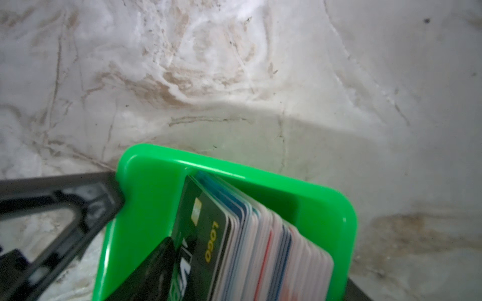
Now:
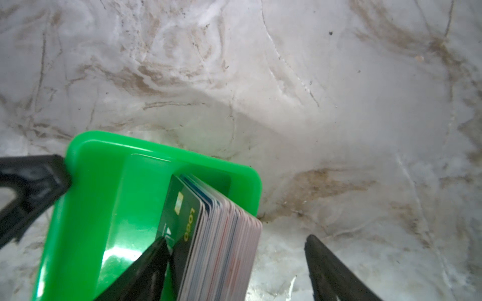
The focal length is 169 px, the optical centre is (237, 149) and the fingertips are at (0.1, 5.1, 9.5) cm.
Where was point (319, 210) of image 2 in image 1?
[411, 272]
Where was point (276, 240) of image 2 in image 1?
out of view
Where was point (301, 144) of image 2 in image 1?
[381, 176]
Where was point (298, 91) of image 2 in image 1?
[377, 103]
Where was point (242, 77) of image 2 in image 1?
[297, 85]
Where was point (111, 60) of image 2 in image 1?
[132, 66]
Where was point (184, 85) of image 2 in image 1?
[220, 95]
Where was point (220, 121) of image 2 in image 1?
[266, 142]
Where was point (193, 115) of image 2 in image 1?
[231, 134]
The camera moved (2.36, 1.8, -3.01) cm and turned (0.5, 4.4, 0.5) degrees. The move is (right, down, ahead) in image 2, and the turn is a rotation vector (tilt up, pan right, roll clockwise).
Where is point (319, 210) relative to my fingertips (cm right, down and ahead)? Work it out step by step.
In image 1: (411, 272)
Lens distortion: small
Without the rotation = (411, 272) rotated by (-0.5, -4.4, -0.5) degrees = (388, 264)
Parallax in x = 388 − 319 = 69 px
Pixels from centre = 388 − 237 = 151 px
Depth = (focal length × move right − pixels from centre × move ahead) ÷ parallax = (169 × 2.36 − 151 × (-3.01)) ÷ 69 = (398.84 − (-454.51)) ÷ 69 = 853.35 ÷ 69 = 12.4 cm
Right of the camera ≈ 6.1 cm
Down from the camera ≈ 4.2 cm
Offset = (right, down, depth) − fingertips = (6.1, 4.2, 12.4) − (0.1, 5.1, 9.5) = (6.0, -0.9, 2.9) cm
Between the fingers? no
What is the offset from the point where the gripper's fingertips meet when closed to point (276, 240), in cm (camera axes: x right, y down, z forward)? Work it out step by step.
In image 1: out of view, so can't triangulate
Depth by eye ≈ 12.4 cm
Right of the camera ≈ 2.8 cm
Down from the camera ≈ 6.2 cm
Offset = (right, down, depth) − fingertips = (2.8, 6.2, 12.4) − (0.1, 5.1, 9.5) = (2.7, 1.1, 2.9) cm
Between the fingers? no
